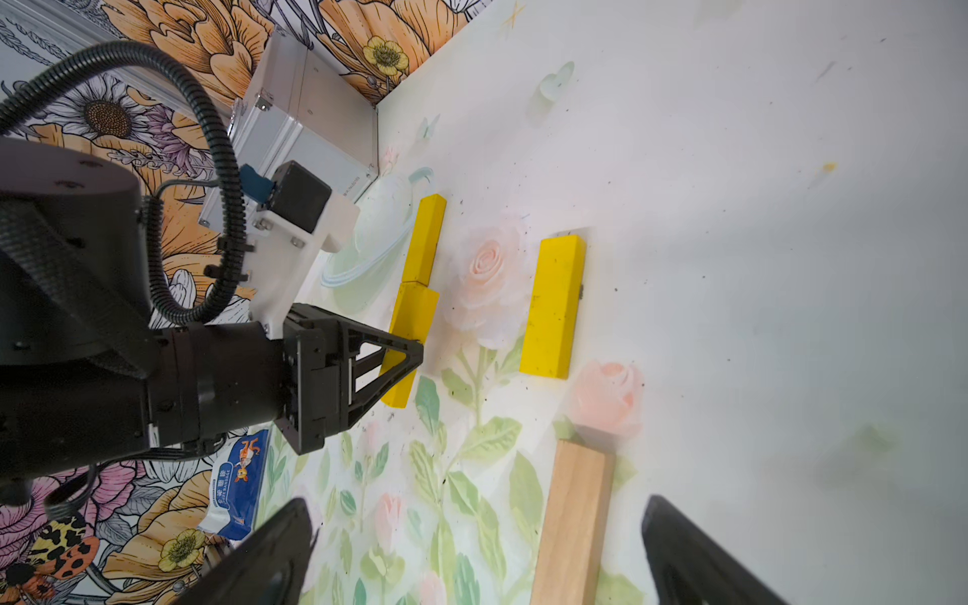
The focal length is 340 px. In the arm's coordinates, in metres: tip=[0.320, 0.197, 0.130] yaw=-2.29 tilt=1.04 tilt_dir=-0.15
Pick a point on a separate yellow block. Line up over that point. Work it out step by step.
Separate yellow block: at (415, 307)
Spot straight below the gripper: (635, 481)
Error right in the image ≈ -0.150 m
Error up in the image ≈ 0.120 m
Image right, in the arm's axes = (cos(yaw), sin(yaw)) = (cos(-2.29), sin(-2.29)) = (-0.659, -0.752)
Image up, in the arm's axes = (-sin(yaw), cos(yaw)) = (0.752, -0.659)
Move = error right × image right + error up × image up = -0.150 × (-0.659, -0.752) + 0.120 × (0.752, -0.659) = (0.189, 0.034) m
Target = tip + move = (0.320, 0.197) + (0.189, 0.034) = (0.509, 0.231) m
Length of the move = √(0.189² + 0.034²) = 0.192 m
Lined up already (within 0.02 m)? 0.192 ≥ 0.02, so no
